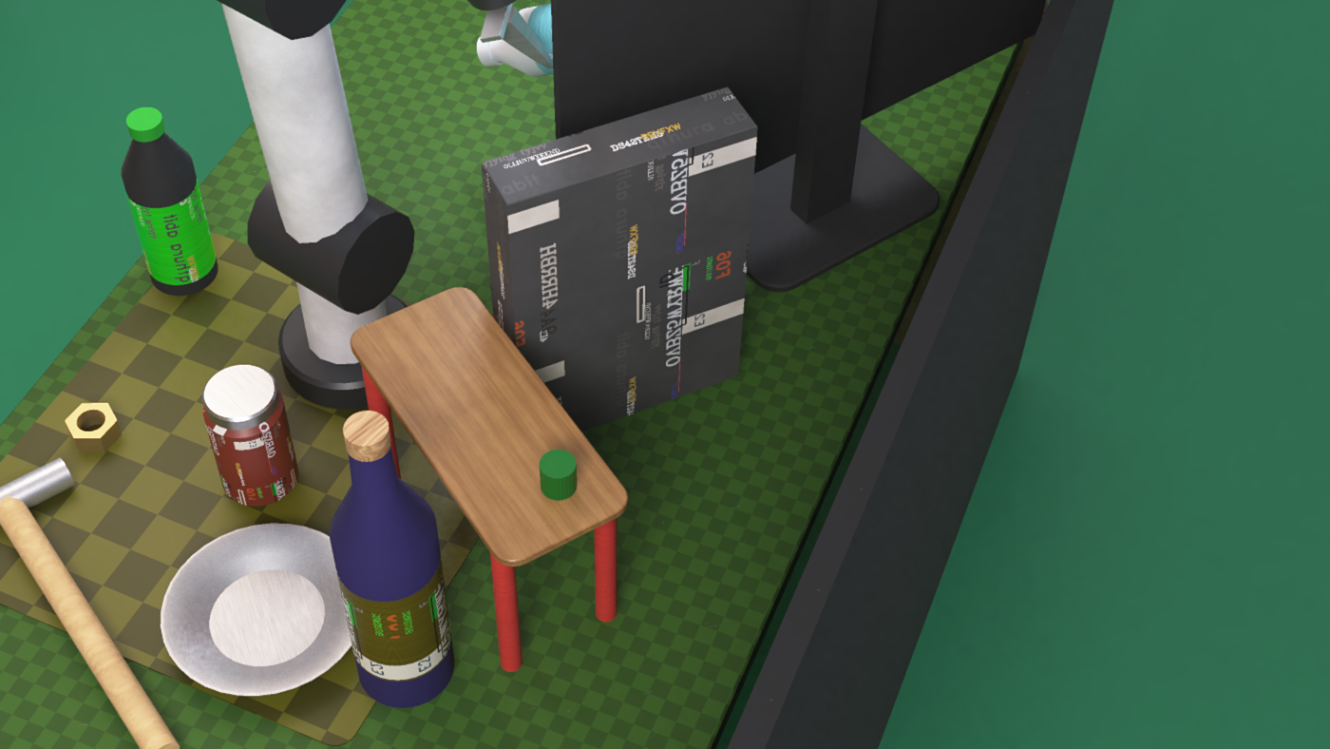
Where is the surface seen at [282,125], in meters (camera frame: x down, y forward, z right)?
(-0.187, 1.368, -0.288)

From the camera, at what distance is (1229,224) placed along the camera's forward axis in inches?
103.77

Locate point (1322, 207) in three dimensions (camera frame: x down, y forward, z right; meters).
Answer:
(-0.244, 2.662, 0.963)

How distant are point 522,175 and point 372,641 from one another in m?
0.363

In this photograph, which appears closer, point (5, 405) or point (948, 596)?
point (948, 596)

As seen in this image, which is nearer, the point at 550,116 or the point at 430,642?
the point at 430,642

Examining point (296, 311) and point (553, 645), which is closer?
point (553, 645)

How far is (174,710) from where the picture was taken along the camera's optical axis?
1.409m

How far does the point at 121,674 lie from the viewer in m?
1.398

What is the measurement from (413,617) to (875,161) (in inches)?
29.00

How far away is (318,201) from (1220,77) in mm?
1845

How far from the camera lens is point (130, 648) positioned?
4.730ft

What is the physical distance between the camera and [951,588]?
2.220 metres

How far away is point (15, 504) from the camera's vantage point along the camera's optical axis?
4.922ft

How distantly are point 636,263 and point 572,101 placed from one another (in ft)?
0.466

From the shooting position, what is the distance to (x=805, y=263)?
1717 mm

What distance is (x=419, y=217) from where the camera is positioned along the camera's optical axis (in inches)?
69.33
